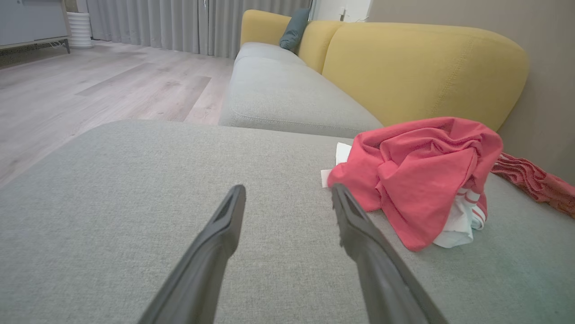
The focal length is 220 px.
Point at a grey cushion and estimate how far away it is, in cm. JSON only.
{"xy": [282, 98], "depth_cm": 72.6}
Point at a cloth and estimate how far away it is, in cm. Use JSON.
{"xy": [420, 159], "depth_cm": 24.8}
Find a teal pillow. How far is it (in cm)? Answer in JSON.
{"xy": [290, 39], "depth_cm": 223.0}
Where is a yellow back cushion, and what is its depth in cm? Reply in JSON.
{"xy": [420, 71], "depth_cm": 69.4}
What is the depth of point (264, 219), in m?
0.249
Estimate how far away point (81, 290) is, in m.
0.165
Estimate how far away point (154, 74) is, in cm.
200.8
